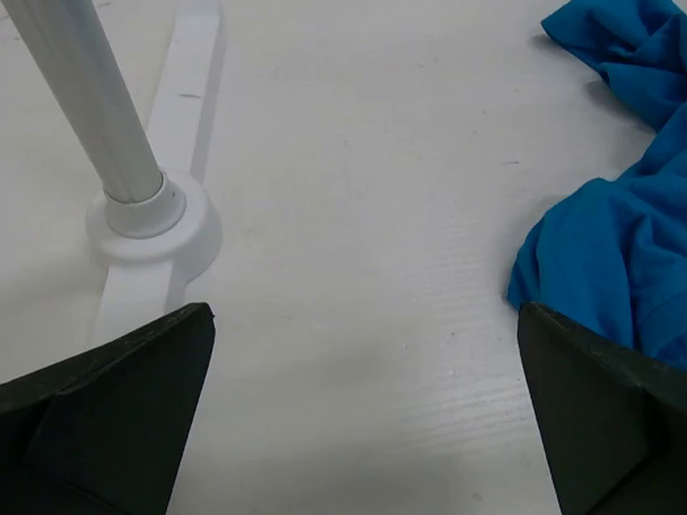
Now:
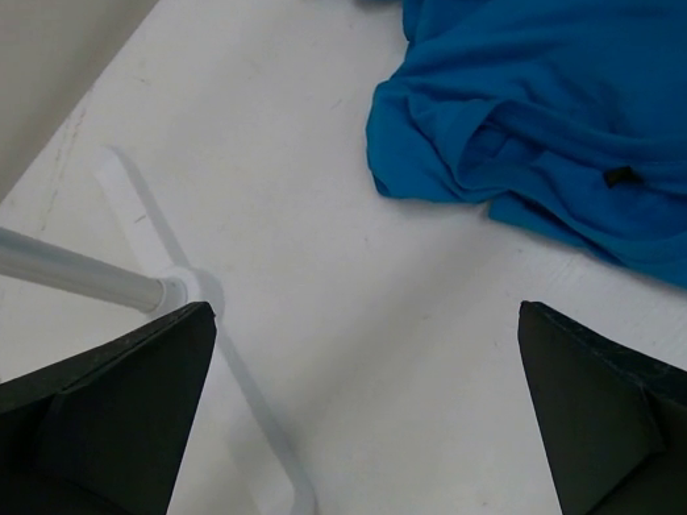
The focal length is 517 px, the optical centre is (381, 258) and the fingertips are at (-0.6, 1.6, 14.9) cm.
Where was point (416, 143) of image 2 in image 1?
[614, 275]
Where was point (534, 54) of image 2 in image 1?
out of view
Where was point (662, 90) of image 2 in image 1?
out of view
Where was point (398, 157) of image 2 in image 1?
[579, 270]
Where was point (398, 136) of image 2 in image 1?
[596, 247]
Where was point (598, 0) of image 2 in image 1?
out of view
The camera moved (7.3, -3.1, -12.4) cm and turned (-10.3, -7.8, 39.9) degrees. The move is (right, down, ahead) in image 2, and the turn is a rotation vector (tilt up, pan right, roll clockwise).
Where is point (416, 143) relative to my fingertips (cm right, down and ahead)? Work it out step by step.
Match in image 1: (614, 275)
Lens distortion: small
Corrected for the turn = (614, 275) rotated by (10.3, 7.8, -39.9) degrees = (628, -11)
Shift in x = 628 - 416 = 212 px
Pixels from centre = 628 - 381 = 247 px
Depth = (focal length * move right - pixels from centre * move ahead) / shift = (517 * 7.3 - 247 * (-12.4)) / 212 = (3774.1 - (-3062.8)) / 212 = 6836.9 / 212 = 32.2 cm
Right of the camera = (x - centre x) * depth / focal length = (416 - 381) * 32.2 / 517 = 2.2 cm
Down from the camera = (y - centre y) * depth / focal length = (143 - 258) * 32.2 / 517 = -7.2 cm
From the fingertips = (right, down, depth) - fingertips = (2.2, -7.2, 32.2) - (-0.6, 1.6, 14.9) = (2.8, -8.8, 17.3) cm
If I closed now, would that point be between the fingertips? no
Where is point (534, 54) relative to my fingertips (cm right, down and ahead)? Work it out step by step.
Match in image 1: out of view, so can't triangulate
Estimated depth ≈ 29.8 cm
Right of the camera ≈ 8.9 cm
Down from the camera ≈ -11.9 cm
From the fingertips = (right, down, depth) - fingertips = (8.9, -11.9, 29.8) - (-0.6, 1.6, 14.9) = (9.5, -13.5, 14.9) cm
If I closed now, would that point be between the fingertips? no
